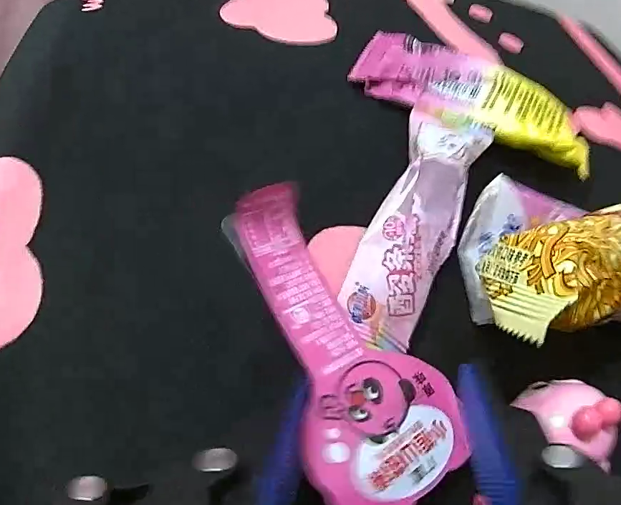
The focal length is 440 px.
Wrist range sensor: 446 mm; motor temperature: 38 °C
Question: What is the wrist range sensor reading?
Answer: The wrist range sensor reads 446 mm.

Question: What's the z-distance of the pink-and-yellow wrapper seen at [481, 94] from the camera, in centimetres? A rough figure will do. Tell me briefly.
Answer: 20 cm or so.

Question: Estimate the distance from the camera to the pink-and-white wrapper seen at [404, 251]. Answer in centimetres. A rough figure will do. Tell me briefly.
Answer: 15 cm, roughly.

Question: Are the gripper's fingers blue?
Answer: Yes, they're blue.

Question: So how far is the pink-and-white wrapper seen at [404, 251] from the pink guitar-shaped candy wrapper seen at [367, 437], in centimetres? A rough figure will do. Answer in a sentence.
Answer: The distance is about 7 cm.

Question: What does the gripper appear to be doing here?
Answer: It seems to be picking up or putting down a pink package with a cartoon face.

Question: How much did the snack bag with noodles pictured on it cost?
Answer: I can't tell its price from the photo.

